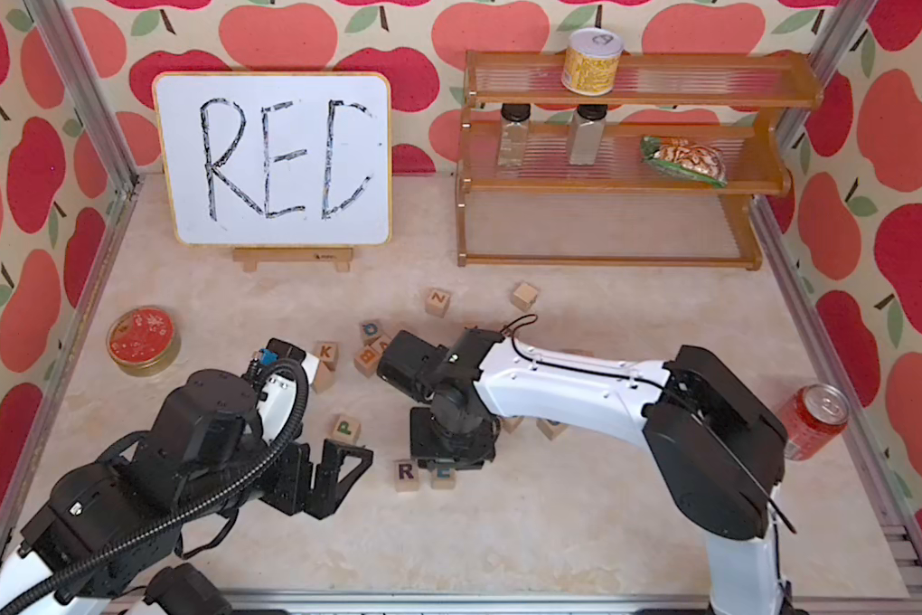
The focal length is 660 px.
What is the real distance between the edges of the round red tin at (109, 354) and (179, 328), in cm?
10.2
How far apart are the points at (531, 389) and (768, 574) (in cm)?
26.5
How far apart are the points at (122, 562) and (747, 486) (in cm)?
45.4
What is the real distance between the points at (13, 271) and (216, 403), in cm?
58.6
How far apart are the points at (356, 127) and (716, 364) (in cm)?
61.3
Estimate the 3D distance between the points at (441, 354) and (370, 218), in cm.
35.8
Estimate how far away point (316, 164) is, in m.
1.01
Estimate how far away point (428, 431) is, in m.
0.76
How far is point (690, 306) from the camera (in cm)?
105.5
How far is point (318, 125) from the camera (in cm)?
97.7
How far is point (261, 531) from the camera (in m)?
0.84
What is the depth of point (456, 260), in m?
1.10
